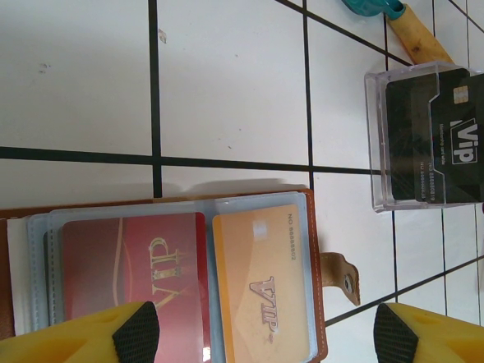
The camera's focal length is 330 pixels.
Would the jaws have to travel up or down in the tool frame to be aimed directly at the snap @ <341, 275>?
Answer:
down
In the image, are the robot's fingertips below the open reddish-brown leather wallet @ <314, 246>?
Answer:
yes
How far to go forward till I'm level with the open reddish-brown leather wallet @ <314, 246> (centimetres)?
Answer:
around 9.1 centimetres
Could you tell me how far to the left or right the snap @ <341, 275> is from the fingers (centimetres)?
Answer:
4.5 centimetres right
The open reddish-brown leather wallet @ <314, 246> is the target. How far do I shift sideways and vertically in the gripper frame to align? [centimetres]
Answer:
2.9 centimetres right / 3.8 centimetres down
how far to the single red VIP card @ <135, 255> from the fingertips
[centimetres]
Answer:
around 5.7 centimetres
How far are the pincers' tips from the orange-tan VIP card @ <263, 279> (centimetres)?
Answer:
around 6.7 centimetres
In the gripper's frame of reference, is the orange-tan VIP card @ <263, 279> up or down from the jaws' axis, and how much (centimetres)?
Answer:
3.5 centimetres down
